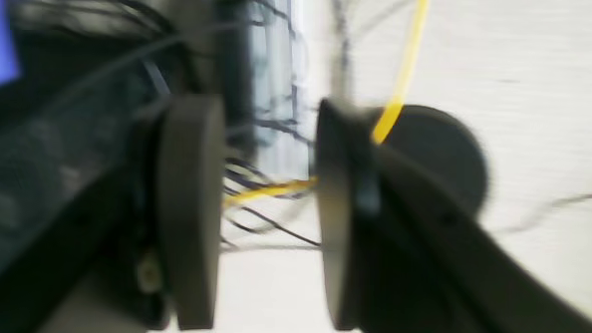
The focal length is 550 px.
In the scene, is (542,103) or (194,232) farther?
(542,103)

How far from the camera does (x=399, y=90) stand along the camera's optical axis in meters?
0.692

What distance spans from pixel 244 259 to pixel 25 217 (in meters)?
0.420

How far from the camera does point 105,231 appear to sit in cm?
8.1

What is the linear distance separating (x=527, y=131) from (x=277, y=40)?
323 millimetres

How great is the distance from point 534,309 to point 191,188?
52 mm

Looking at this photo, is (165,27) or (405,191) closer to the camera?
(405,191)

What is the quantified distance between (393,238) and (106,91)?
0.563 meters

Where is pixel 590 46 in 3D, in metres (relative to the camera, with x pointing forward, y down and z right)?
(0.619, -0.132, 0.323)

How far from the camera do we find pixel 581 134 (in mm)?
664

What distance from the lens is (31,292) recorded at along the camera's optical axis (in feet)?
0.220

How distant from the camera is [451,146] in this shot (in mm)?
700

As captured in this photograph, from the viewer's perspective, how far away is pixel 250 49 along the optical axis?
2.229 feet

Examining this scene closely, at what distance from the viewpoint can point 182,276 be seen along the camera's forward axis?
9.2cm

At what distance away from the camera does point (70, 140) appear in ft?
1.750

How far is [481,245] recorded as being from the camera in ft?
0.254

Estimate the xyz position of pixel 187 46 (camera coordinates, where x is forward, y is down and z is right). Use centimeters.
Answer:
(70.0, -15.5, -14.1)

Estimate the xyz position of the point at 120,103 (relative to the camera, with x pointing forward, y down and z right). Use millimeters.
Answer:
(616, -72, -202)

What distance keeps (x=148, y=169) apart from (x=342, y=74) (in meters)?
0.626

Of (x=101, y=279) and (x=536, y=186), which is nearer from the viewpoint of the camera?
(x=101, y=279)
